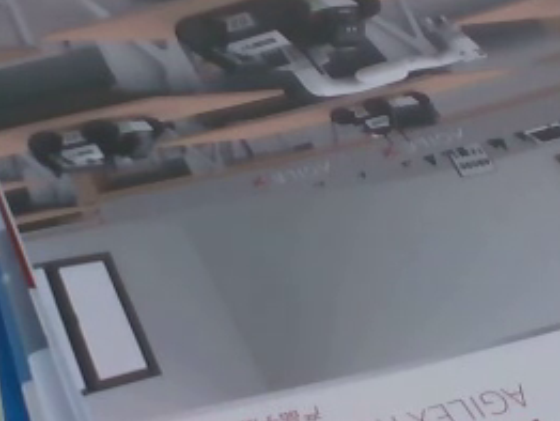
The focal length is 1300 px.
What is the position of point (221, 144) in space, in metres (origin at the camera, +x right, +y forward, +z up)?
(-0.015, 0.332, 0.017)

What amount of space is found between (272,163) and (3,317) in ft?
0.251

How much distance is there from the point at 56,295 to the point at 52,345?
0.053ft

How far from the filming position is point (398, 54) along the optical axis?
1.191ft

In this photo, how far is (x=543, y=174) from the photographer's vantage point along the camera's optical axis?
313 mm

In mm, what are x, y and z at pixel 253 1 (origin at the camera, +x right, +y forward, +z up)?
(-8, 391, 62)

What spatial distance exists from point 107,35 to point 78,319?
0.128 metres

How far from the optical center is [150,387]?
25.6 centimetres

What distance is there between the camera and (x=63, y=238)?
0.982ft

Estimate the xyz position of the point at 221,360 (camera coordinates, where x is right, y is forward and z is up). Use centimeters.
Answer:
(-1.2, 26.3, -3.1)

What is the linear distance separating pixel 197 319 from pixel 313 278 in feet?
0.091

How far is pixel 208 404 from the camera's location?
0.252 meters

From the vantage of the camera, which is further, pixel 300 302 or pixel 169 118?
pixel 169 118

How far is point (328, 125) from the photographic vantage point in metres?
0.337

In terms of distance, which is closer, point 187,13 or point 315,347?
point 315,347

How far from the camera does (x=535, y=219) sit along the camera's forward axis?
29.8 cm

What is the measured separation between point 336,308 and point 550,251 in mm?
50

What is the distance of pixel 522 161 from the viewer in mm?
318

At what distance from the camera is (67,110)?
1.130 feet

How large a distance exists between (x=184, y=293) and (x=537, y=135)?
0.103 meters
